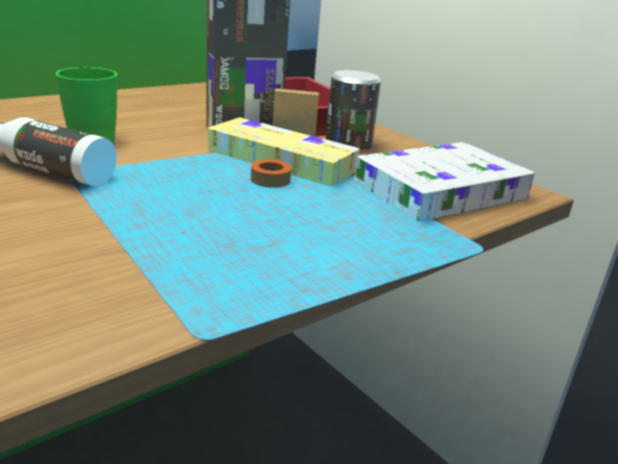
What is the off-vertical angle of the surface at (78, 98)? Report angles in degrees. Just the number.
4
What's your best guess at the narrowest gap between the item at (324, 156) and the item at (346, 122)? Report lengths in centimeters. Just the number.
6
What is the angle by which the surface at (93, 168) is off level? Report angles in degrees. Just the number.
90
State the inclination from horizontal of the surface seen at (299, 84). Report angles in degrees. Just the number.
90
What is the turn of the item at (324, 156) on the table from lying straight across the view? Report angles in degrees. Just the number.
31
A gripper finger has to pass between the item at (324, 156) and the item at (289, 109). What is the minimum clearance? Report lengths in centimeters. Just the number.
2
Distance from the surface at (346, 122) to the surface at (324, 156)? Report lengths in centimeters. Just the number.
13
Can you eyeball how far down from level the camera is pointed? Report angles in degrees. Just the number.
27
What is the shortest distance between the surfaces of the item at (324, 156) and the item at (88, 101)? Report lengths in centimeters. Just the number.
13
